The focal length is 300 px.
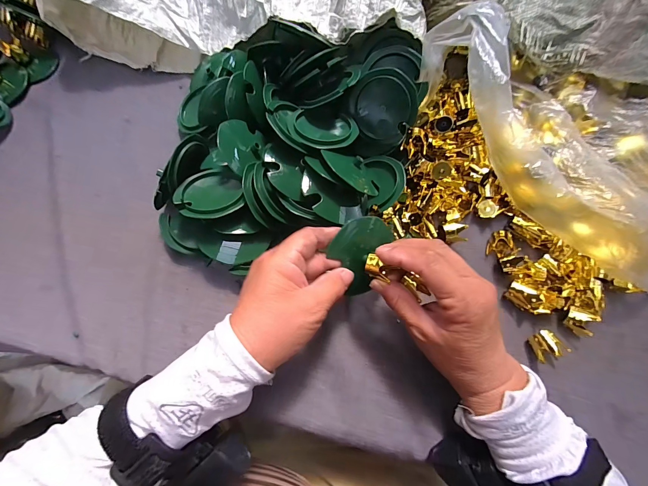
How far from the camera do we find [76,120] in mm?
400

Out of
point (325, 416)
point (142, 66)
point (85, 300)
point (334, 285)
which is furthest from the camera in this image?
point (142, 66)

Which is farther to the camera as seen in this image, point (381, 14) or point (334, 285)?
point (381, 14)

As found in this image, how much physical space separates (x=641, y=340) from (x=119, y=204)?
596 millimetres

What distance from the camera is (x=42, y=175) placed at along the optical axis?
1.184 ft

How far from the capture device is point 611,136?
0.34 metres

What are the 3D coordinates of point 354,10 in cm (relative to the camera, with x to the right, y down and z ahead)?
(3.4, -26.3, 33.7)

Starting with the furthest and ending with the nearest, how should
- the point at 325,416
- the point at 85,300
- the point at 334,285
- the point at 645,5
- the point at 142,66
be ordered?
the point at 142,66 → the point at 645,5 → the point at 85,300 → the point at 325,416 → the point at 334,285

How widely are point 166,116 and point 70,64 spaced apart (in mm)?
182

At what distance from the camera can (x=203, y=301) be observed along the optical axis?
0.31m

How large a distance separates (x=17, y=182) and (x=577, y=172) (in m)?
0.62

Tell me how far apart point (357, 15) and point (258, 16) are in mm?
117

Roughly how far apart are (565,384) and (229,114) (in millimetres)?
440

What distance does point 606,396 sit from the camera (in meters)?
0.29

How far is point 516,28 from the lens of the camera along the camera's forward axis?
0.34 meters

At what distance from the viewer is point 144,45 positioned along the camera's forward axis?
1.504 ft

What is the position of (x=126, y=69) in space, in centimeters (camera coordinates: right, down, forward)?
(-28.8, -25.3, 43.4)

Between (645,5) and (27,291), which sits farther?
(645,5)

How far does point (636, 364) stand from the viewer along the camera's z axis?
30.4 centimetres

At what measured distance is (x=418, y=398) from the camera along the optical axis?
28.1 centimetres

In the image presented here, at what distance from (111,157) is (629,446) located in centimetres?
63.9

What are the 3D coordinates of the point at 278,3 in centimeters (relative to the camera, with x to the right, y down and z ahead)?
(-5.2, -27.2, 33.9)

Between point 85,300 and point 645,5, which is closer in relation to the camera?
point 85,300
